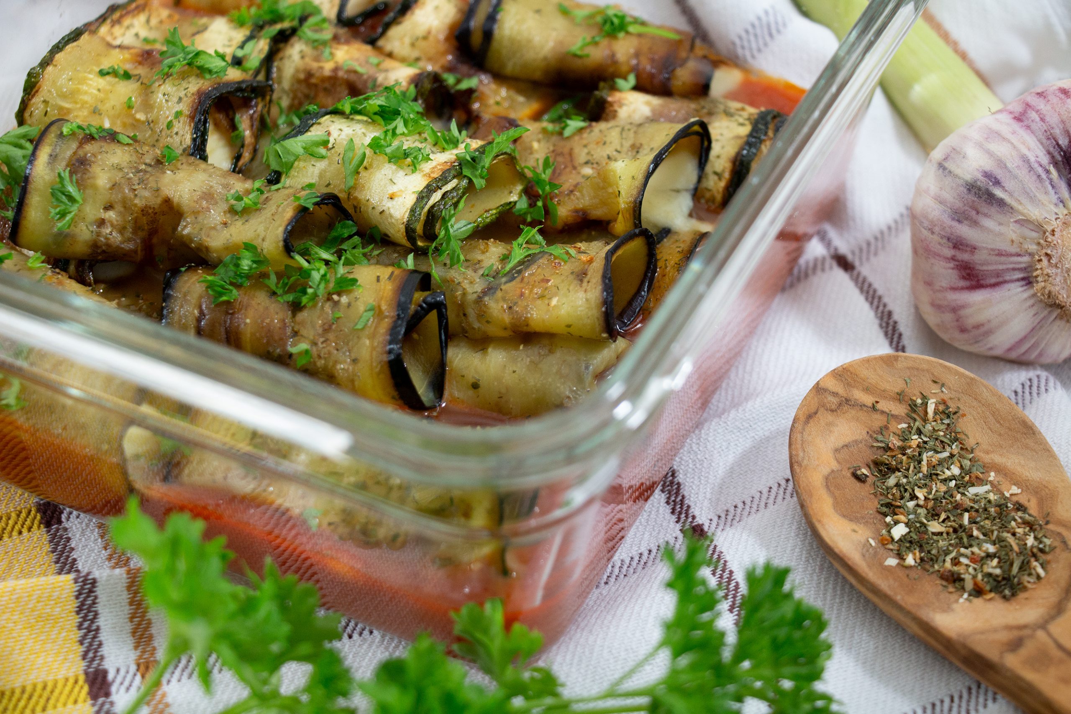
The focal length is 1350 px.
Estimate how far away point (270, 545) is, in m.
0.250
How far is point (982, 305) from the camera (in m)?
0.299
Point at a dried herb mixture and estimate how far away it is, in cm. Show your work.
Pixel: (951, 506)
Edge pixels: (882, 427), (1018, 592)
Size in pixels = √((1018 − 882)² + (592 − 427)²) = 214 px
True size ≈ 4.2 cm
Distance = focal length × true size / size in pixels = 1350 × 4.2 / 214 = 26.5 cm
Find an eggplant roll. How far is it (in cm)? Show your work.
Pixel: (155, 207)
Edge pixels: (24, 190), (348, 216)
Size in pixels = √((348 − 24)² + (216 − 190)²) = 325 px
True size ≈ 6.7 cm
Distance = focal length × true size / size in pixels = 1350 × 6.7 / 325 = 27.8 cm
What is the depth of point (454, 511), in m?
0.225
